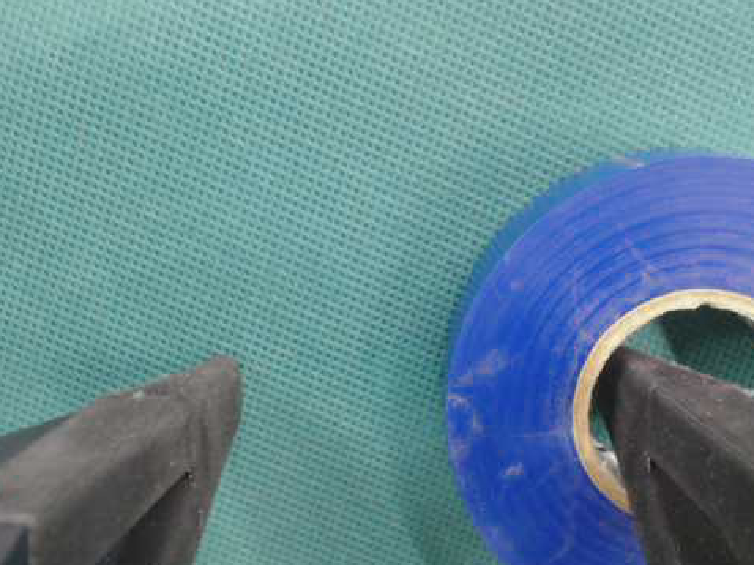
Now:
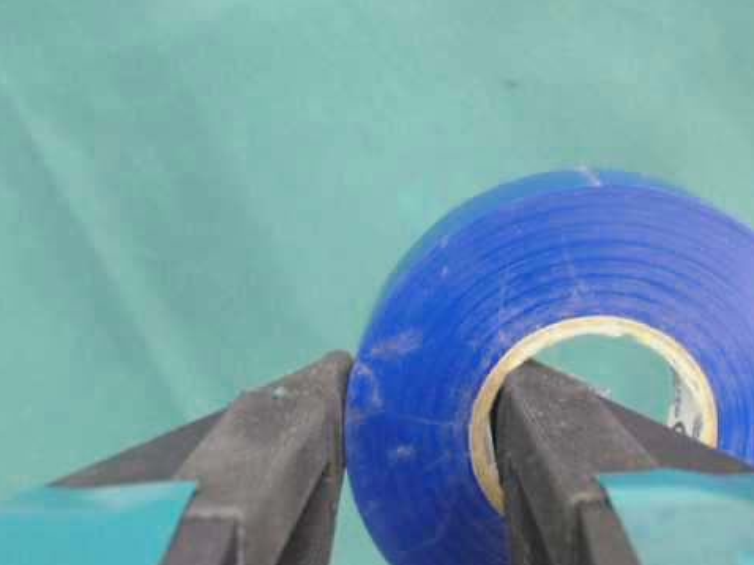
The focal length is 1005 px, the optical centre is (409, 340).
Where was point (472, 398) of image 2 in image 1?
moved
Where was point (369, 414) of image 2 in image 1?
moved
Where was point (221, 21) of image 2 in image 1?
[85, 24]
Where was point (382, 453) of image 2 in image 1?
moved
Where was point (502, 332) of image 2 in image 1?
moved
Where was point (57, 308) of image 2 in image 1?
out of view
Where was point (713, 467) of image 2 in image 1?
on the gripper
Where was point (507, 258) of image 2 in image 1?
moved
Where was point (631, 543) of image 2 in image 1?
on the gripper
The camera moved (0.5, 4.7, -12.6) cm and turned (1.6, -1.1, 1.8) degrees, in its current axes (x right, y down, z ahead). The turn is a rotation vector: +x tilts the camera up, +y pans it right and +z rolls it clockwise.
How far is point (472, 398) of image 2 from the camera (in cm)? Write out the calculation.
In image 1: it moved, so can't triangulate
Depth ≈ 14.0 cm
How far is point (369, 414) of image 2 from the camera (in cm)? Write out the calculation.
In image 1: it moved, so can't triangulate
Depth ≈ 14.0 cm
